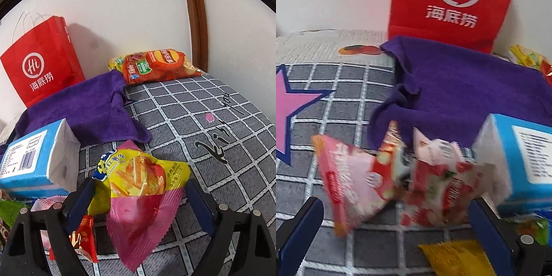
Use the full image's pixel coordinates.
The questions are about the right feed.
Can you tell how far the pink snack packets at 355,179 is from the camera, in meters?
0.125 m.
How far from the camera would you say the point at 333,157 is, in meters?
0.129 m.
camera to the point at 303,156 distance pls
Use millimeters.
175 mm.
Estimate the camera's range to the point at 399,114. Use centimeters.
18.9 cm.
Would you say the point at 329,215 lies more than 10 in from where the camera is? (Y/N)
N.
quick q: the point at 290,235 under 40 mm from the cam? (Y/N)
N.
